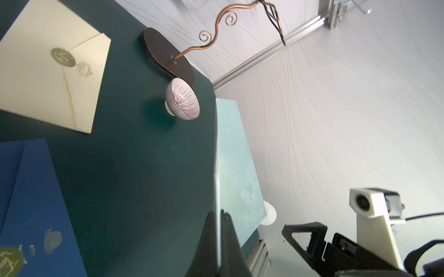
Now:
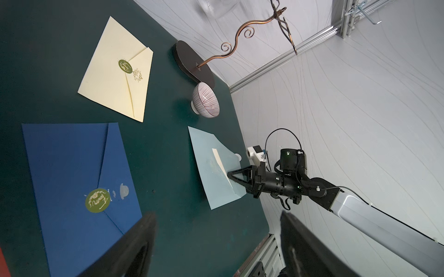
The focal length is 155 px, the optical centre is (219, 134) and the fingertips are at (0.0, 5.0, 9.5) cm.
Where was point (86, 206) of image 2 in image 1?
out of view
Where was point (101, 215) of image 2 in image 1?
out of view
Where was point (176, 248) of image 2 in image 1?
out of view
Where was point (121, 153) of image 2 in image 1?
[48, 183]
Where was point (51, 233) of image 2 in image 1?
out of view
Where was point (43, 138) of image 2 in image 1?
out of view
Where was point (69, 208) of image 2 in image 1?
out of view
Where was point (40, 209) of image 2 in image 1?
out of view
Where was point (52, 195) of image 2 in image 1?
out of view
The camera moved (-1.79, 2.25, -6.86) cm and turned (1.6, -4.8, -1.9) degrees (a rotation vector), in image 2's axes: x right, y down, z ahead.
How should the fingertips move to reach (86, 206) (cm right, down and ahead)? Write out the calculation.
Match in image 1: out of view, so can't triangulate
Estimated depth ~ 20.4 cm
Right of the camera ~ -17.6 cm
Down from the camera ~ 9.0 cm
From the fingertips = (right, down, depth) - fingertips = (-17.6, 9.0, 20.4) - (0.0, 5.0, 9.5) = (-17.6, 4.0, 10.9) cm
Would the fingertips close on that exact spot? no
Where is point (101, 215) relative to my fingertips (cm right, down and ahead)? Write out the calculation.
Match in image 1: out of view, so can't triangulate
Estimated depth ~ 21.4 cm
Right of the camera ~ -16.3 cm
Down from the camera ~ 10.5 cm
From the fingertips = (right, down, depth) - fingertips = (-16.3, 10.5, 21.4) - (0.0, 5.0, 9.5) = (-16.3, 5.5, 11.9) cm
Would the fingertips close on that exact spot? no
